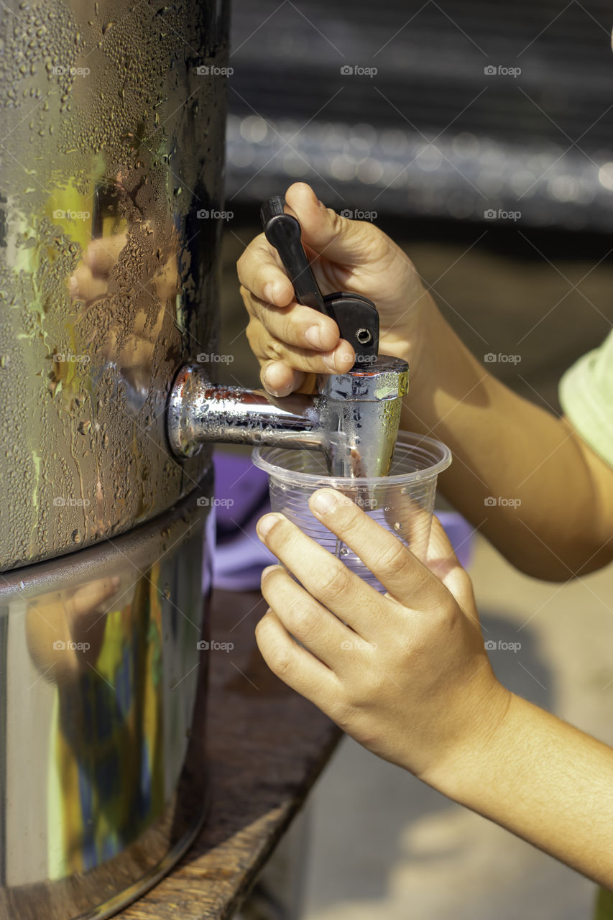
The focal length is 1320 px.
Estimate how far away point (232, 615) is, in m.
0.706
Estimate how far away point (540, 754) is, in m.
0.506
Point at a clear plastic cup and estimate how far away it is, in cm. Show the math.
Pixel: (370, 494)
Endpoints: (269, 486), (432, 496)
Size in the image = √((432 - 269)² + (496 - 486)²) = 163 px
Physical size ≈ 6.1 cm
Depth = focal length · physical size / size in the image = 1320 · 6.1 / 163 = 49.4 cm
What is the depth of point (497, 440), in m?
0.686
